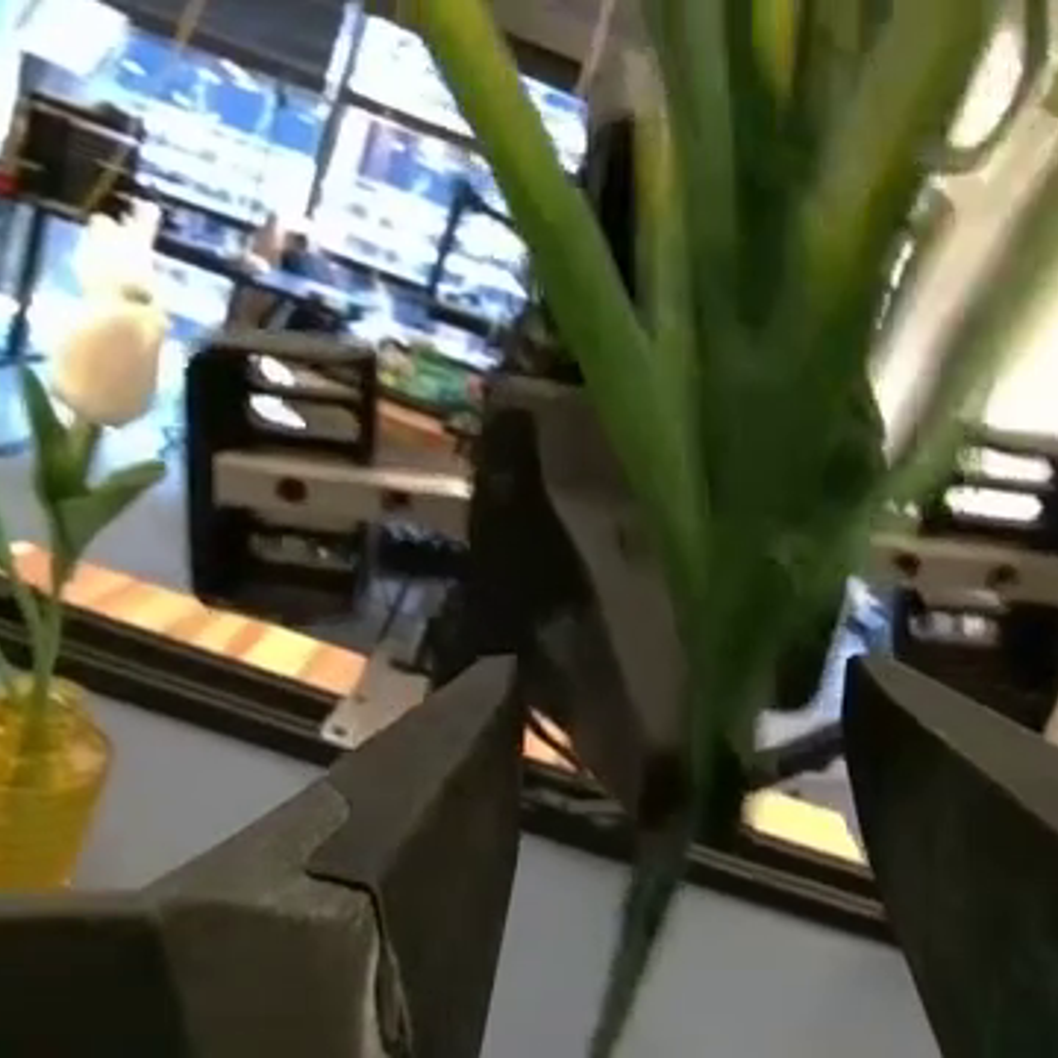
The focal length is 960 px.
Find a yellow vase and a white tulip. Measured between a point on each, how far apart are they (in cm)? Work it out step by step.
Yellow vase: pixel (22, 759), depth ≈ 43.2 cm
White tulip: pixel (101, 362), depth ≈ 30.3 cm
Gap across the image ≈ 18.9 cm
Depth gap = 43.2 - 30.3 = 12.9 cm
Distance = √(gap across the image² + depth gap²) = √(18.9² + 12.9²) = 22.9 cm
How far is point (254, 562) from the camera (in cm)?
20.3
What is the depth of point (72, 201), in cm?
375.3
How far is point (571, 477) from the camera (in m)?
0.17
